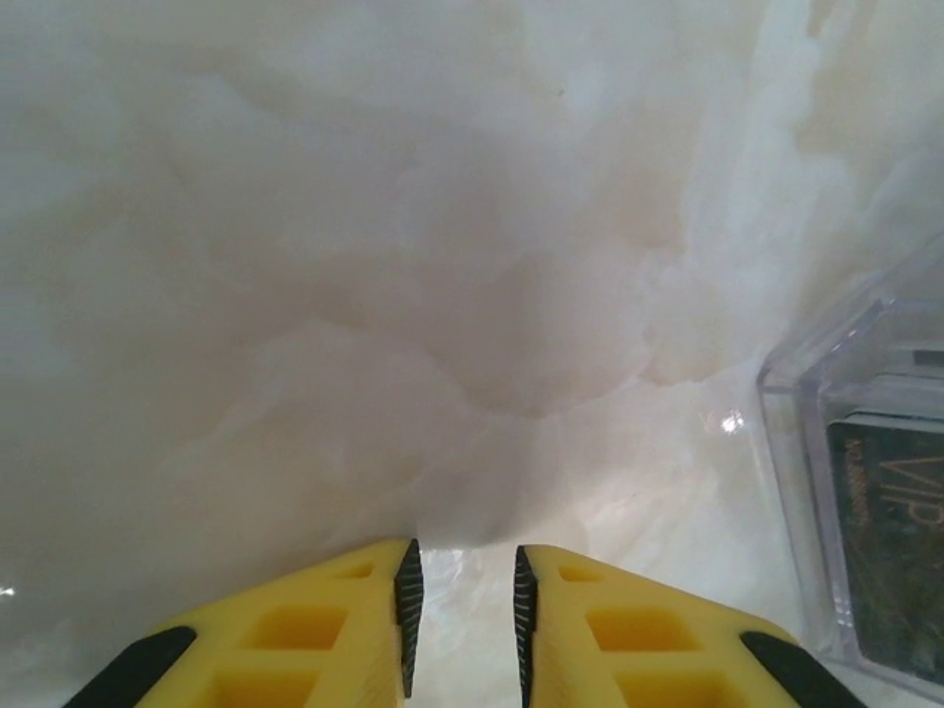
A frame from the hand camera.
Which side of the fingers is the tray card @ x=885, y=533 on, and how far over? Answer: Roughly 8.9 centimetres to the right.
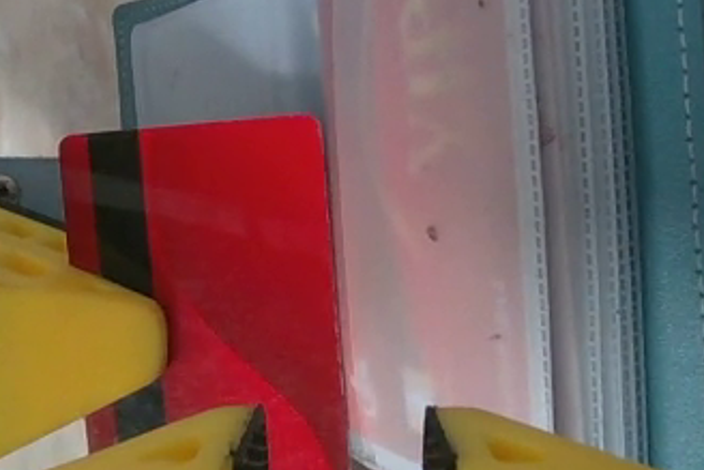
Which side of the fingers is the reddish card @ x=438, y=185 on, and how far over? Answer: Roughly 1.5 centimetres to the right.
